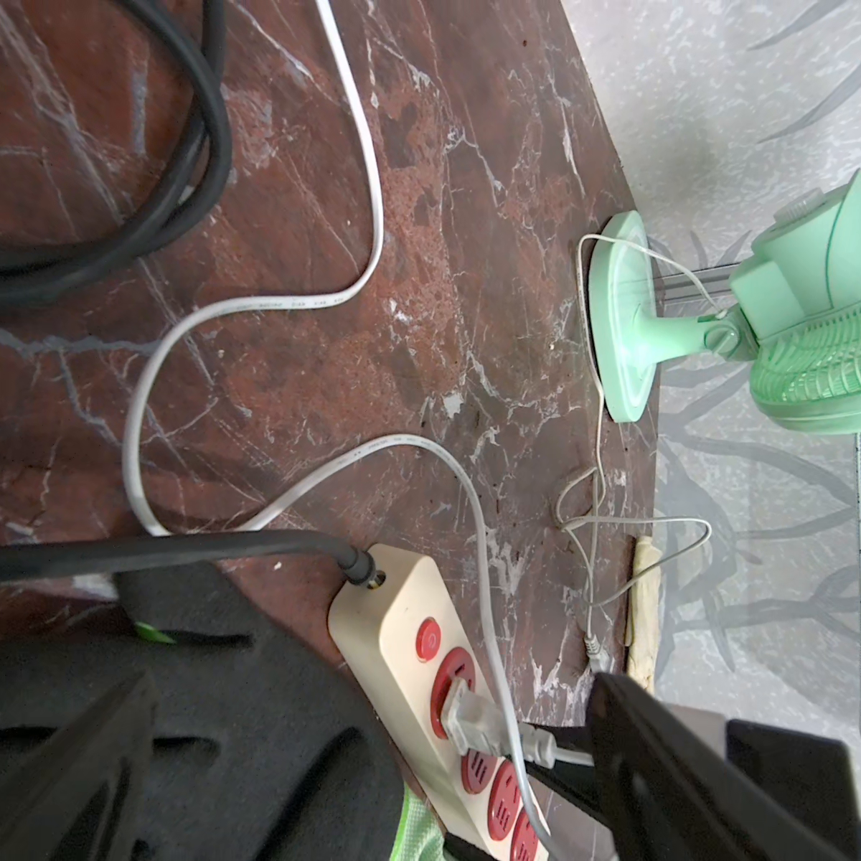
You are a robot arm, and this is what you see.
<question>Quick one: is the white plug seen at (467, 720) leftward of the tool tip?
1. No
2. Yes</question>
<answer>1</answer>
<question>Is the black glove seen at (207, 730) leftward or rightward of the gripper?
1. left
2. right</question>
<answer>1</answer>
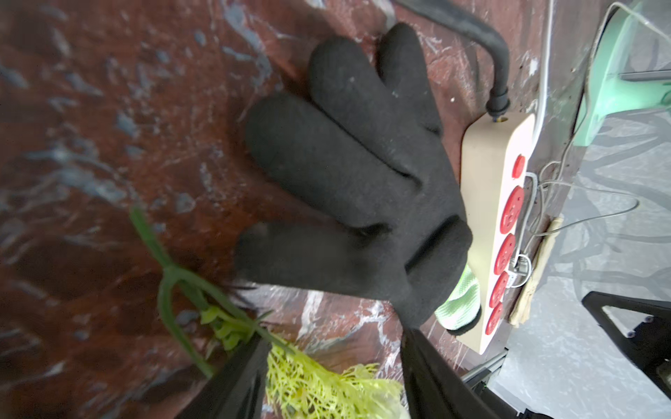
<question>Quick one: is the power strip seen at (487, 175) leftward of the tool tip?
1. Yes
2. No</question>
<answer>2</answer>
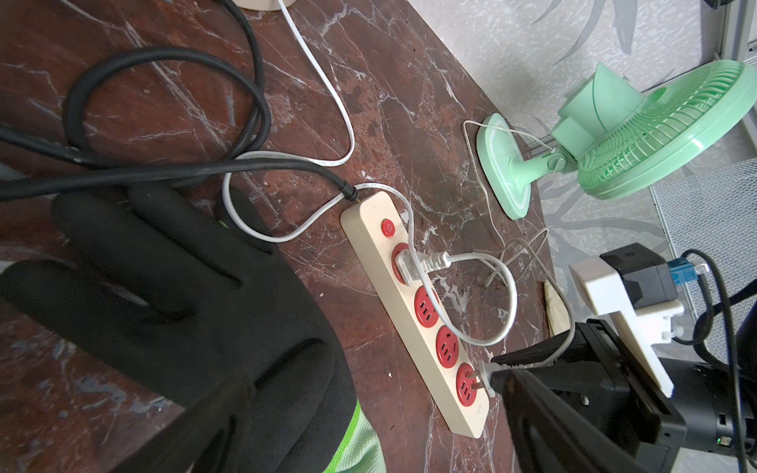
<question>Quick one: is the grey-white plug seen at (486, 370) leftward of the tool tip?
1. No
2. Yes</question>
<answer>1</answer>
